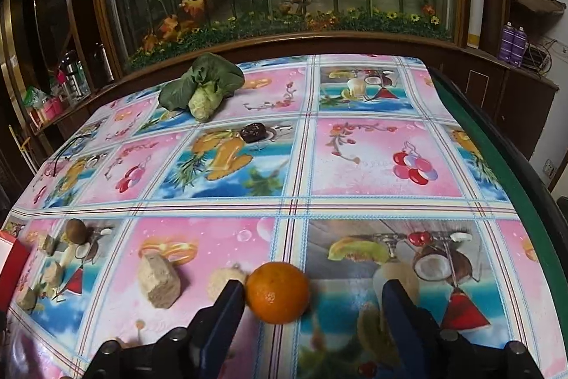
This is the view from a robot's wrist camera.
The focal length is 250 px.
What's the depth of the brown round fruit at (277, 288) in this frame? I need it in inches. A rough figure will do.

4

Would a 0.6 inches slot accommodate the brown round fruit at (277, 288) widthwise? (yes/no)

No

